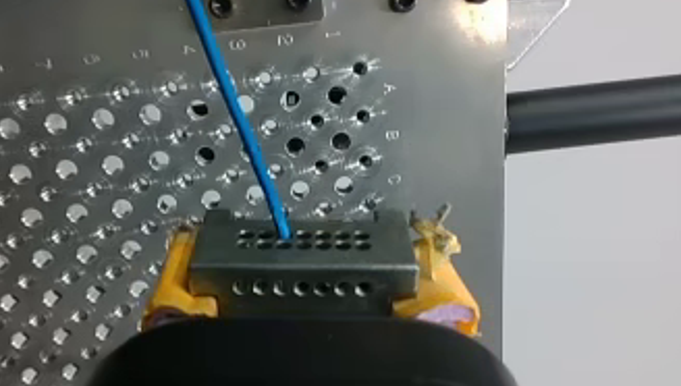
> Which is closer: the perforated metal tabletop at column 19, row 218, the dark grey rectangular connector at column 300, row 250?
Should be the dark grey rectangular connector.
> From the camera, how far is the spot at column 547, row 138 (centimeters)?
Roughly 33.8 cm from the viewpoint.
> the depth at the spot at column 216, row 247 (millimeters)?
That's 123 mm.
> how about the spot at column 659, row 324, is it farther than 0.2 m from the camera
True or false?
true
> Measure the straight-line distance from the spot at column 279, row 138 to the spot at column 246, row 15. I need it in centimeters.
Best guess: 5.6 cm.
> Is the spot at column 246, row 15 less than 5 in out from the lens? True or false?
false
